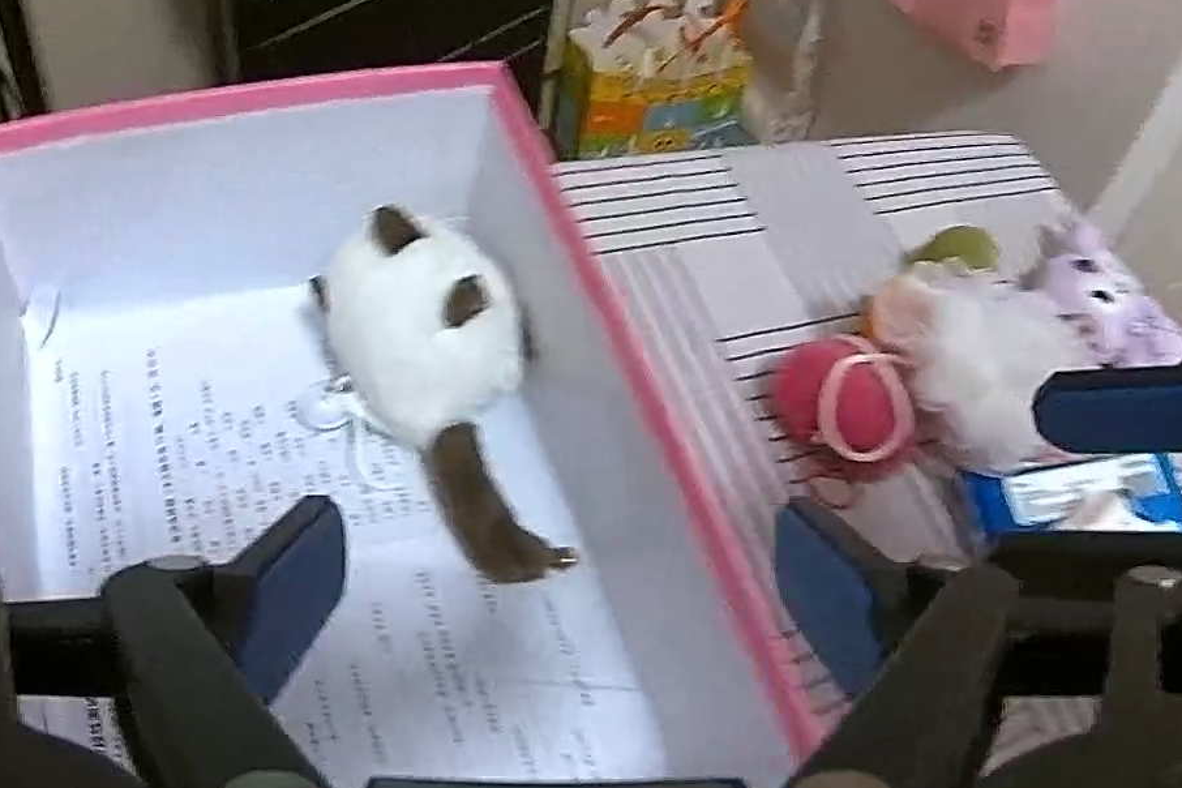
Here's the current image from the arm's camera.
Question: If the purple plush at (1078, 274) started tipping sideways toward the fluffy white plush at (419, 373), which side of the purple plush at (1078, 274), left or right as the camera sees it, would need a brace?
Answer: left

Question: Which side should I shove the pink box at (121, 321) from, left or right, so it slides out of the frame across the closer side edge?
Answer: right

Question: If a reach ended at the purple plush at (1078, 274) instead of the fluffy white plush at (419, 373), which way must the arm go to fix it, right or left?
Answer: left

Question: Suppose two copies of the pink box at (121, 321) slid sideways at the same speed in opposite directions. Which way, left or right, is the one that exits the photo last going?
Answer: right

